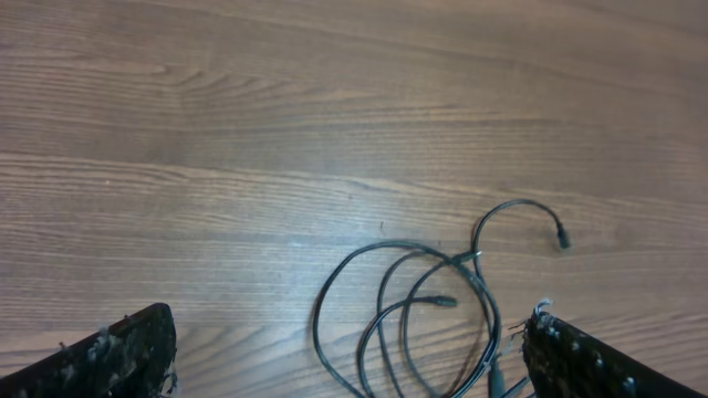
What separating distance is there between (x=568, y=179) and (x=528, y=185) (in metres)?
0.071

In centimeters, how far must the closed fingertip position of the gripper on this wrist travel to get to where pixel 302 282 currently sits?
28.5

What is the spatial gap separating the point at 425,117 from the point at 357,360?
12.18 inches

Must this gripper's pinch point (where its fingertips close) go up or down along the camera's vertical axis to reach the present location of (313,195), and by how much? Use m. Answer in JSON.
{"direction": "up", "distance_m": 0.039}

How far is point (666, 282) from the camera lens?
492 mm

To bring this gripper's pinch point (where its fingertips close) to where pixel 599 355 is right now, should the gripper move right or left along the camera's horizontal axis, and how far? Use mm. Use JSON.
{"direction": "right", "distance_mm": 48}

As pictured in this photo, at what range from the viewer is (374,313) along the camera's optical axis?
1.243ft

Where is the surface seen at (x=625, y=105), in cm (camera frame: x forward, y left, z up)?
(59.2, -45.1, 15.7)

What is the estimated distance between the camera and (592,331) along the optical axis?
43.8 centimetres

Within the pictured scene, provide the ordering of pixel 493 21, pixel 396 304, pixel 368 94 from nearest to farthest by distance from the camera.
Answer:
pixel 396 304 → pixel 368 94 → pixel 493 21

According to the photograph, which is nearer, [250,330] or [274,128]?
[250,330]

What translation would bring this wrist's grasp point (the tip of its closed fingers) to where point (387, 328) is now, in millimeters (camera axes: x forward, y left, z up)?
(282, -35, -102)

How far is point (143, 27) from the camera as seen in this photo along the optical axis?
16.48 inches

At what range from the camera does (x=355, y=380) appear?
1.158ft

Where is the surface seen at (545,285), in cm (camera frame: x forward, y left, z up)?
(44.2, -23.6, -10.6)

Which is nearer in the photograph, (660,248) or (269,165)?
(269,165)

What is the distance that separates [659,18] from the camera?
702mm

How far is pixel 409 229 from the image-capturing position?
1.379ft

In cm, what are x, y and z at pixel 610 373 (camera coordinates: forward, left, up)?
(6.6, -4.7, -3.2)

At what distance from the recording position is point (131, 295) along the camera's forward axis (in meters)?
0.328

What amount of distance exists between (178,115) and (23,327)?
9.36 inches

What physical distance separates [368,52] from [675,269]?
528 millimetres

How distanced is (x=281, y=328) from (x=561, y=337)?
0.311 m

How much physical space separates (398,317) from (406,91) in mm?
292

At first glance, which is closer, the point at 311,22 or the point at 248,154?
the point at 248,154

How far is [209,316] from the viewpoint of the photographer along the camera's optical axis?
1.112 feet

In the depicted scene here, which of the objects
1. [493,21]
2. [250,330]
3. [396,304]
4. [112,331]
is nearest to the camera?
[112,331]
